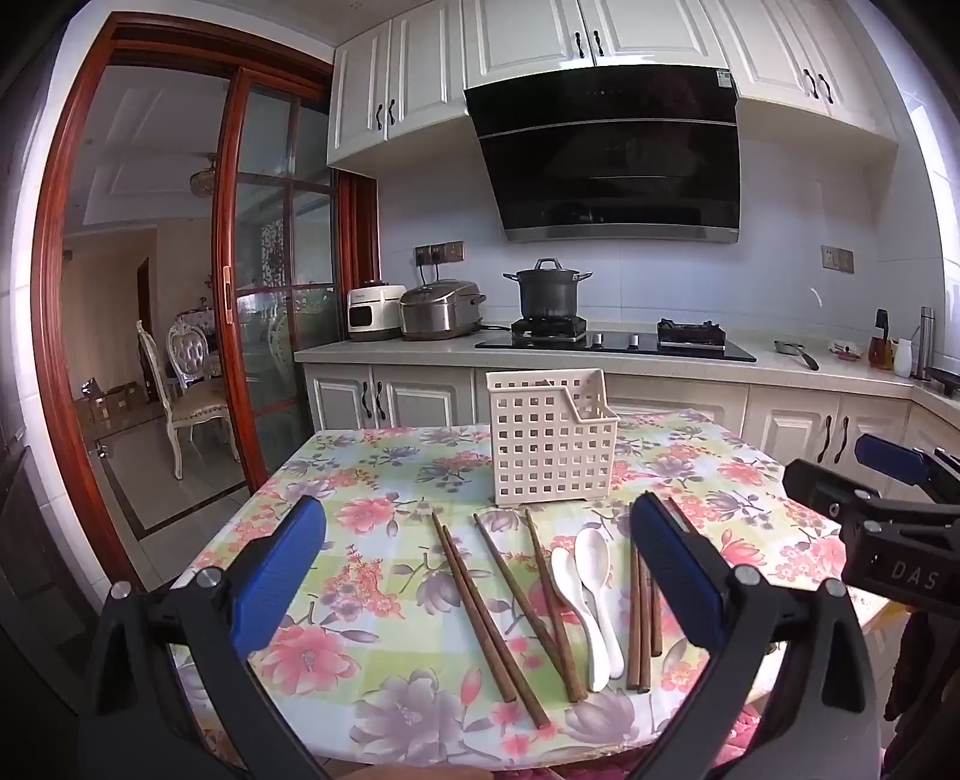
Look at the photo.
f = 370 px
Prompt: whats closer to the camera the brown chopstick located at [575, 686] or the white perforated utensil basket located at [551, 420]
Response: That would be the brown chopstick.

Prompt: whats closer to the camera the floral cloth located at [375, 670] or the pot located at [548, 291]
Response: That would be the floral cloth.

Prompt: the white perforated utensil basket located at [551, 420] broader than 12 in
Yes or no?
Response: No

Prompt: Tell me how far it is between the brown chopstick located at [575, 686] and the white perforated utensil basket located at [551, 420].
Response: About 0.271 m, straight-line.

